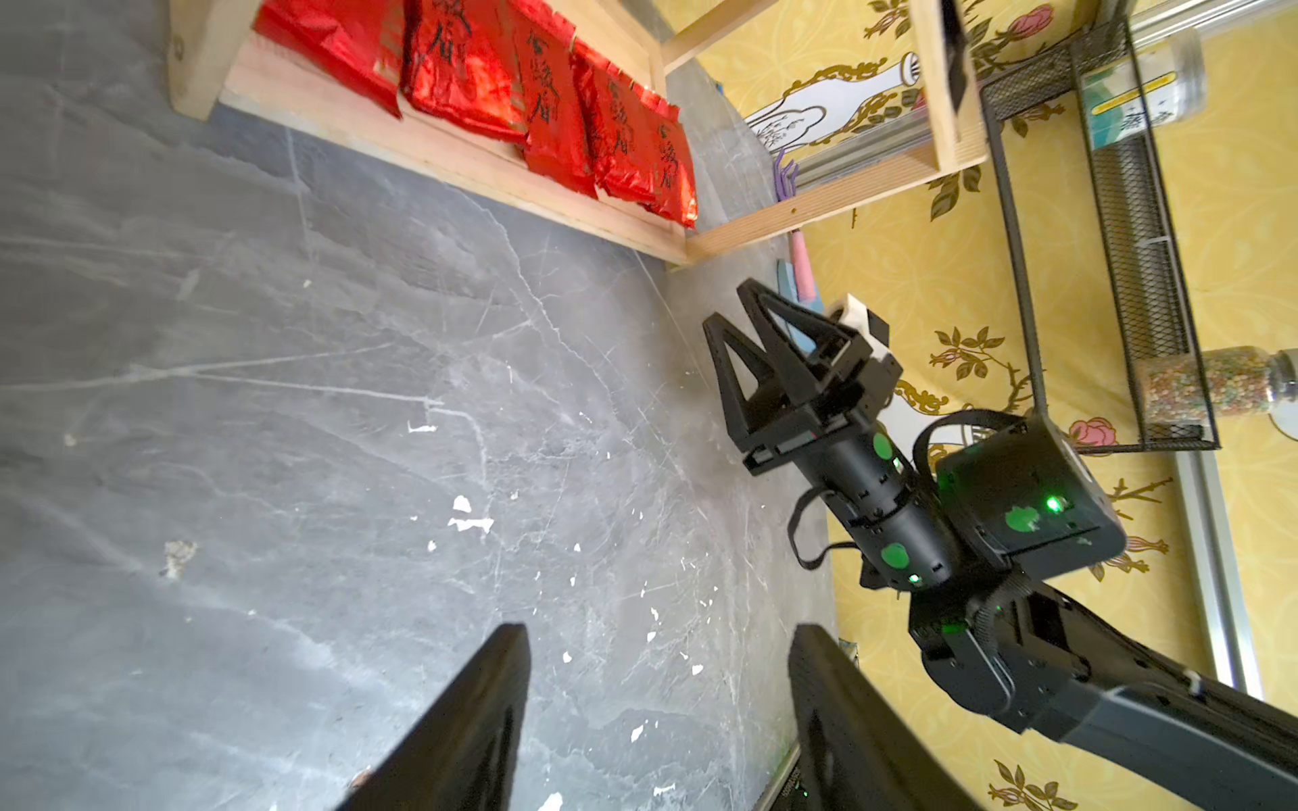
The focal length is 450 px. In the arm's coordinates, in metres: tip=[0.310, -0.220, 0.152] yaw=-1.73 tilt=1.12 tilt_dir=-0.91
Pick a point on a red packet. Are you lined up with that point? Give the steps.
Red packet: at (556, 153)
Spot straight below the gripper: (348, 587)
Offset right in the image ≈ 0.056 m
Offset up in the image ≈ 0.206 m
Image right, in the arm's axes = (cos(yaw), sin(yaw)) = (cos(-1.73), sin(-1.73)) = (-0.159, -0.987)
Image up, in the arm's axes = (-sin(yaw), cos(yaw)) = (0.987, -0.159)
Move = offset right × image right + offset up × image up = 0.056 × (-0.159, -0.987) + 0.206 × (0.987, -0.159) = (0.194, -0.088) m
New position = tip + move = (0.310, -0.220) + (0.194, -0.088) = (0.504, -0.308) m
Distance to move = √(0.194² + (-0.088)²) = 0.213 m
Lined up (within 0.02 m)? 0.213 ≥ 0.02, so no
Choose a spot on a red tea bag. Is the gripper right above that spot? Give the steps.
Red tea bag: at (462, 86)
Spot straight below the gripper: (348, 587)
Offset right in the image ≈ -0.002 m
Offset up in the image ≈ 0.199 m
Image right, in the arm's axes = (cos(yaw), sin(yaw)) = (cos(-1.73), sin(-1.73)) = (-0.159, -0.987)
Image up, in the arm's axes = (-sin(yaw), cos(yaw)) = (0.987, -0.159)
Move = offset right × image right + offset up × image up = -0.002 × (-0.159, -0.987) + 0.199 × (0.987, -0.159) = (0.197, -0.030) m
New position = tip + move = (0.310, -0.220) + (0.197, -0.030) = (0.507, -0.250) m
Distance to move = √(0.197² + (-0.030)²) = 0.199 m
Lined up (within 0.02 m)? 0.199 ≥ 0.02, so no
